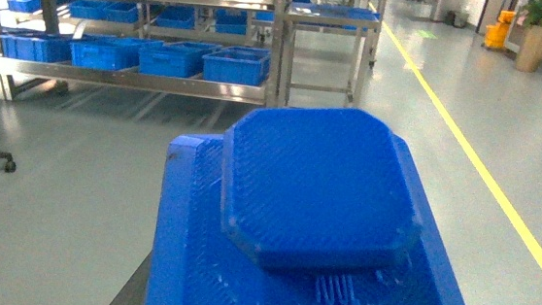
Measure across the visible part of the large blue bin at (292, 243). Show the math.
Physical size: about 5.0 cm
Edge pixels: (153, 243), (442, 243)
Size in the image = 442 - 153 = 289 px
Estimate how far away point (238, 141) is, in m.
0.065
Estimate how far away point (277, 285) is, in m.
0.061
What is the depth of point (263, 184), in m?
0.062
